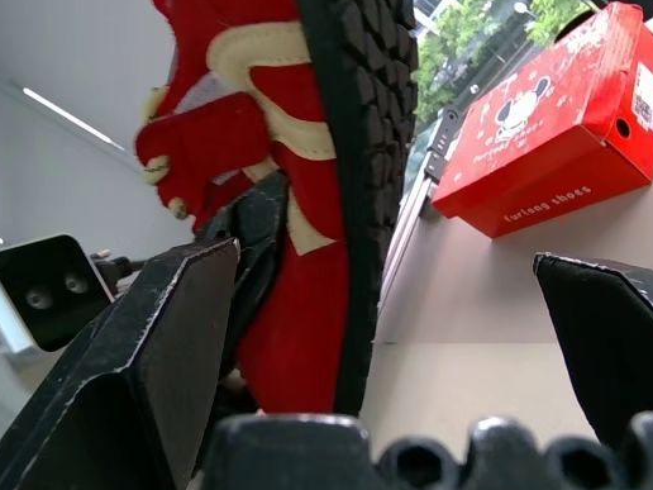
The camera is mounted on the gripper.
- Find the depth of the surface at (438, 148). I need it in inches. Answer in JSON.
- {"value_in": 26.3}
- In terms of depth, which comes first from the camera: the surface at (225, 161) or the surface at (584, 269)? Answer in JSON.
- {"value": "surface at (584, 269)"}
- What is the Euclidean distance between the surface at (365, 338) and the surface at (584, 269), in inches? Answer in JSON.
- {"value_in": 2.7}
- I'm trying to tell which is farther from the camera, the surface at (365, 338) or the surface at (204, 282). Answer in JSON.
- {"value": "surface at (365, 338)"}
- what is distance of the surface at (363, 104) to the camera
I need it in inches. Answer in JSON.
- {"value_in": 4.5}
- Please determine how far apart the surface at (225, 161) and the surface at (438, 148) are. I need it in inches. Answer in JSON.
- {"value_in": 22.3}
- Tell me the distance from the viewpoint to the surface at (473, 266). I need it in inches. Answer in JSON.
- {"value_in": 20.8}
